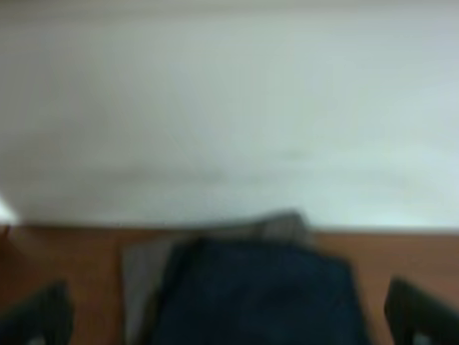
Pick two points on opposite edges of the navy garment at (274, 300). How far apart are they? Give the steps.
Physical size ≈ 27.5 cm
Edges: (160, 300), (357, 300)
Size in the image = 357 − 160 = 197 px
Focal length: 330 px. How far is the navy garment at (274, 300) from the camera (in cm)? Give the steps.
Distance = focal length × physical size / size in the image = 330 × 27.5 / 197 = 46.1 cm
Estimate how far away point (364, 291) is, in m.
0.482
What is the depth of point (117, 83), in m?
0.386
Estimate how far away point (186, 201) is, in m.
0.533
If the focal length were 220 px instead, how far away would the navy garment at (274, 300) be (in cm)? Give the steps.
Distance = focal length × physical size / size in the image = 220 × 27.5 / 197 = 30.7 cm
